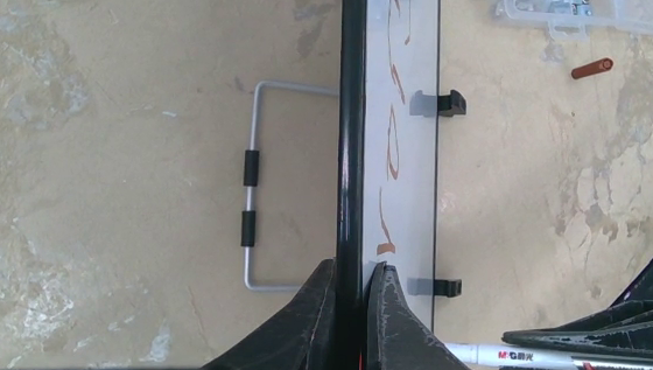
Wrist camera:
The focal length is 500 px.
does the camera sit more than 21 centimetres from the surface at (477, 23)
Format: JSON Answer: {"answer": true}
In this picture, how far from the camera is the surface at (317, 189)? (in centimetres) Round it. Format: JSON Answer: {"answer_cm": 39}
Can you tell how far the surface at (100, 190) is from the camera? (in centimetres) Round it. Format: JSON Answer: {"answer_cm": 35}
